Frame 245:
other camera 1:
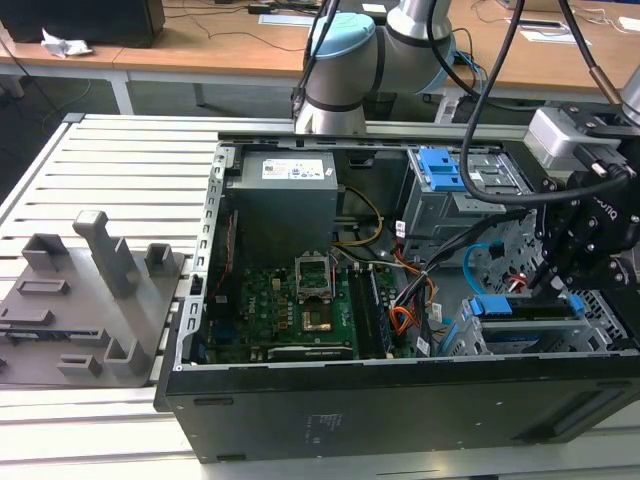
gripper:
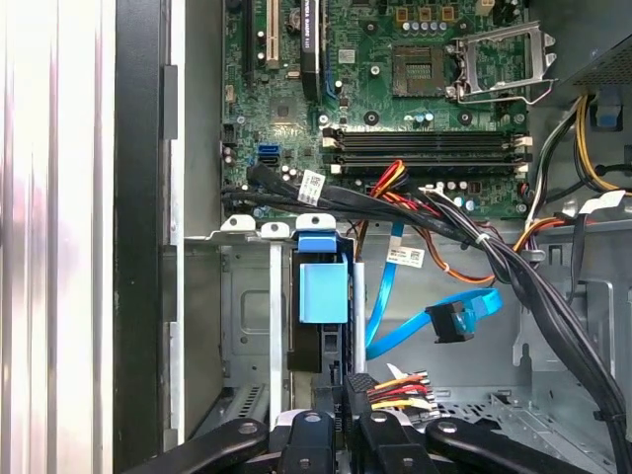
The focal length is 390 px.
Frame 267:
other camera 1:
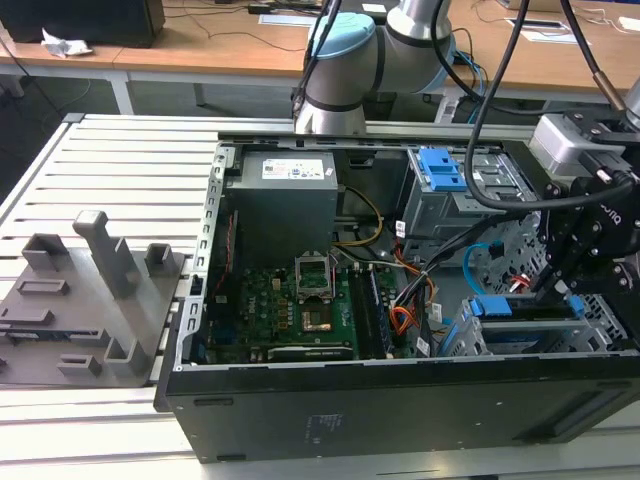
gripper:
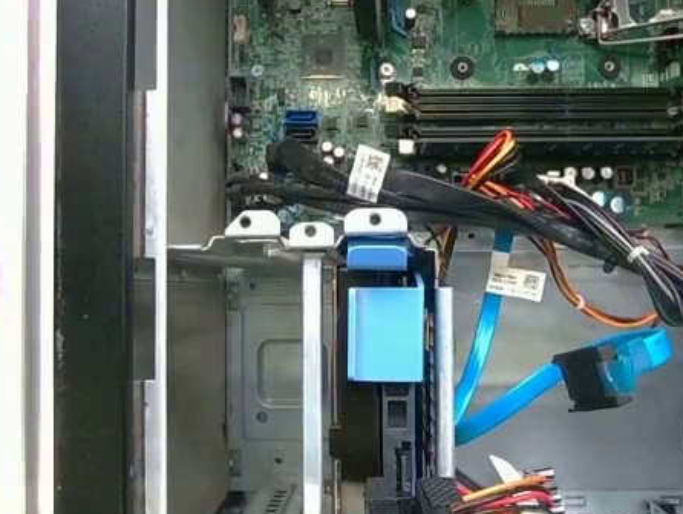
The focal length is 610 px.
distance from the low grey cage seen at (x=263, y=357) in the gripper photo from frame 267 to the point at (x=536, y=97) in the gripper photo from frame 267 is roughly 19.3 cm
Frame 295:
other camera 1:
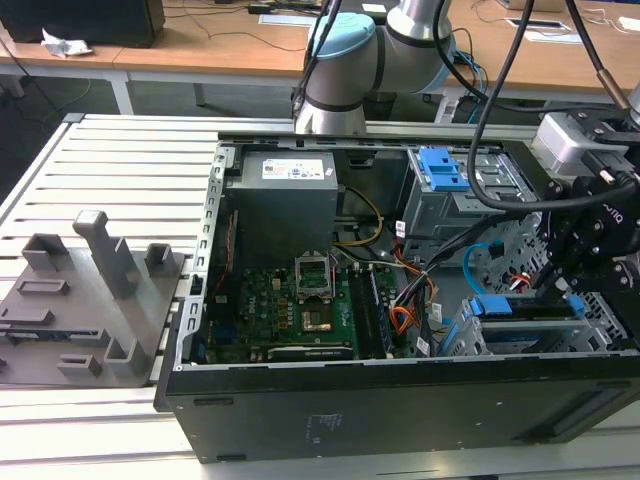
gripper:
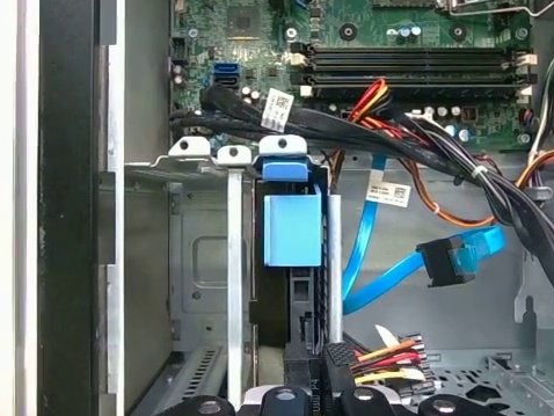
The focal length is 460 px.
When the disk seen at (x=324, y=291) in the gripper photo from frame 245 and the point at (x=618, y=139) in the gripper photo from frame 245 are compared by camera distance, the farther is the point at (x=618, y=139) in the gripper photo from frame 245.
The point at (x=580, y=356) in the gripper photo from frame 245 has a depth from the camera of 19.9 cm.
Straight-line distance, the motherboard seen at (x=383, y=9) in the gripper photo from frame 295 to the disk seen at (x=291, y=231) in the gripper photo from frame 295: 21.0 cm.
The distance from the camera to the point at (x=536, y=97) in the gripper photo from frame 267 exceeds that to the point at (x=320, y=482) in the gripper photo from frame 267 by 13.0 cm.
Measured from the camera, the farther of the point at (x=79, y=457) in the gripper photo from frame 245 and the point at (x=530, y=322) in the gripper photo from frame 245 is the point at (x=79, y=457) in the gripper photo from frame 245.
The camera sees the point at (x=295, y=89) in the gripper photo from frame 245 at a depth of 31.7 cm.
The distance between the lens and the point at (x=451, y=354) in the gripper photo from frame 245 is 32.6 cm.
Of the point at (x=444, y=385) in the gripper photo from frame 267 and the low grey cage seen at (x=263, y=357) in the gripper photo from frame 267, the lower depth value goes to the point at (x=444, y=385) in the gripper photo from frame 267.
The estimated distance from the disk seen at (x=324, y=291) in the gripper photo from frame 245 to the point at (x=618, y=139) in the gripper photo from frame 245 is 30.8 cm.
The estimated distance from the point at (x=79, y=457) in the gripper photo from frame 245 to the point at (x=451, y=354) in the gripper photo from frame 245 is 32.9 cm.
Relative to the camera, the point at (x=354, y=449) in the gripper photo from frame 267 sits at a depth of 17.2 cm.
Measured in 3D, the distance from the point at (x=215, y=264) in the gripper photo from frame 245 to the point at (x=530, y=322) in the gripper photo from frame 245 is 23.4 cm.
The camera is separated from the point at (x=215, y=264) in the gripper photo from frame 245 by 31.1 cm.
